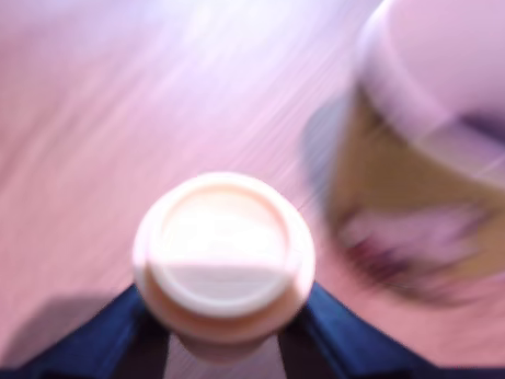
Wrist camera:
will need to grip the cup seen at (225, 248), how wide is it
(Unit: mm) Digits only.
32
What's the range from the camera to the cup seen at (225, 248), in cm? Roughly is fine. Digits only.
9
